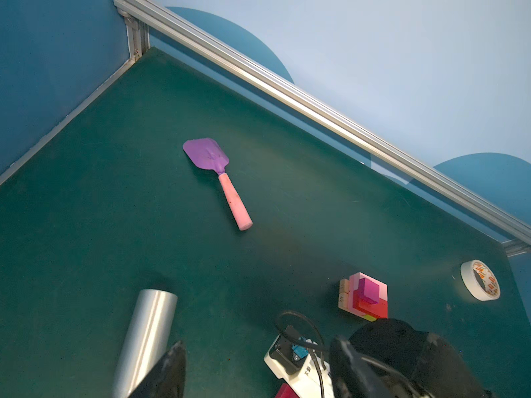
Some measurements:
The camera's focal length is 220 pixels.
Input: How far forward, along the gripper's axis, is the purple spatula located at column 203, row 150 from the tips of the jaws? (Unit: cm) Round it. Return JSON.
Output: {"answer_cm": 35}
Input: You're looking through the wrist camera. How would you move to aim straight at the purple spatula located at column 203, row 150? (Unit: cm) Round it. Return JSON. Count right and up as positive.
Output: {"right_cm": -9, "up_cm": 1}
